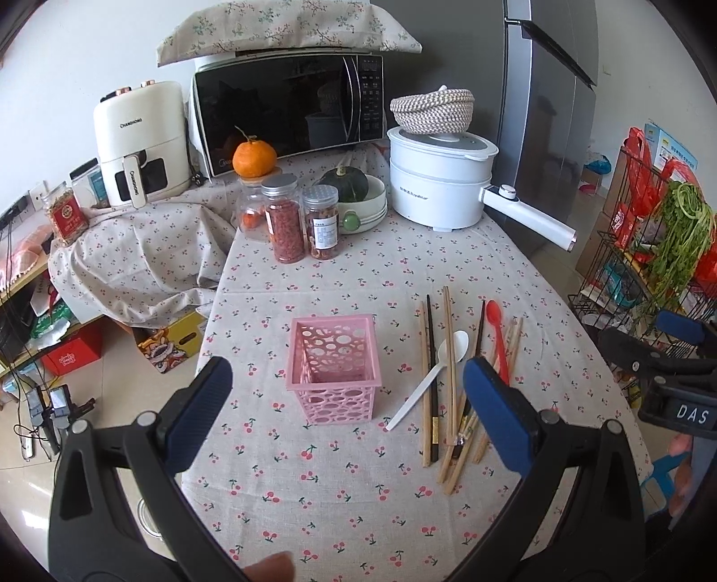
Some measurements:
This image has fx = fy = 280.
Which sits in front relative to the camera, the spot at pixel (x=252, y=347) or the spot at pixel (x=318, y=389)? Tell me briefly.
The spot at pixel (x=318, y=389) is closest.
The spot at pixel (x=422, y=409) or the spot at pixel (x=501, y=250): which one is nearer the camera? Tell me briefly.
The nearer one is the spot at pixel (x=422, y=409).
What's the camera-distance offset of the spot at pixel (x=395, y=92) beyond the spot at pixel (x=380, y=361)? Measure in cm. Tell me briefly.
By about 42.1 cm.
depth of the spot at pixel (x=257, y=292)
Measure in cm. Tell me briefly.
Maybe 42.7 cm.
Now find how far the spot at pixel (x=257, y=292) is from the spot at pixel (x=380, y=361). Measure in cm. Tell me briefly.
It comes to 22.2 cm.
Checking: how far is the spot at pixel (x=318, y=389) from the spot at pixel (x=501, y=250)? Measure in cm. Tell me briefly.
I get 46.6 cm.
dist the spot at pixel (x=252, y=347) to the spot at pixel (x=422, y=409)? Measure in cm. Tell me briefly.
It's about 23.2 cm.
